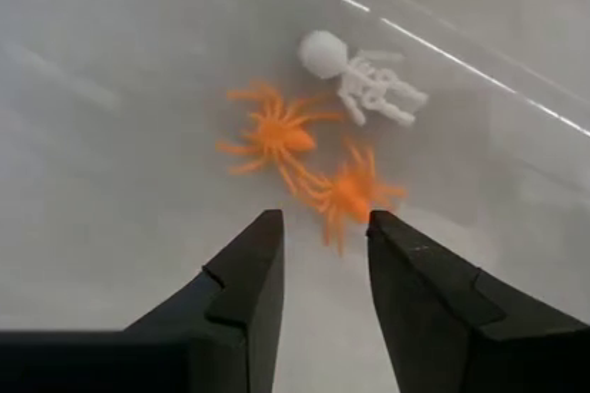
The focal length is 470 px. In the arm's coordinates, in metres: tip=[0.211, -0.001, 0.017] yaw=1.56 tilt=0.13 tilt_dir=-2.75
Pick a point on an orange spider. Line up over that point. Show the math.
Orange spider: at (281, 137)
Spot straight below the gripper: (333, 201)
Error right in the image ≈ -0.015 m
Error up in the image ≈ 0.019 m
Image right, in the arm's axes = (cos(yaw), sin(yaw)) = (cos(1.56), sin(1.56)) = (0.011, 1.000)
Image up, in the arm's axes = (-sin(yaw), cos(yaw)) = (-1.000, 0.011)
Move = error right × image right + error up × image up = -0.015 × (0.011, 1.000) + 0.019 × (-1.000, 0.011) = (-0.019, -0.015) m
New position = tip + move = (0.211, -0.001) + (-0.019, -0.015) = (0.192, -0.016) m
Distance to move = √((-0.019)² + (-0.015)²) = 0.024 m
Lined up before the move (within 0.02 m)? 0.024 ≥ 0.02, so no
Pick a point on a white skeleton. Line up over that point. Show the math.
White skeleton: at (366, 83)
Spot straight below the gripper: (333, 201)
Error right in the image ≈ 0.008 m
Error up in the image ≈ 0.034 m
Image right, in the arm's axes = (cos(yaw), sin(yaw)) = (cos(1.56), sin(1.56)) = (0.011, 1.000)
Image up, in the arm's axes = (-sin(yaw), cos(yaw)) = (-1.000, 0.011)
Move = error right × image right + error up × image up = 0.008 × (0.011, 1.000) + 0.034 × (-1.000, 0.011) = (-0.034, 0.008) m
New position = tip + move = (0.211, -0.001) + (-0.034, 0.008) = (0.177, 0.007) m
Distance to move = √((-0.034)² + 0.008²) = 0.035 m
Lined up before the move (within 0.02 m)? 0.035 ≥ 0.02, so no
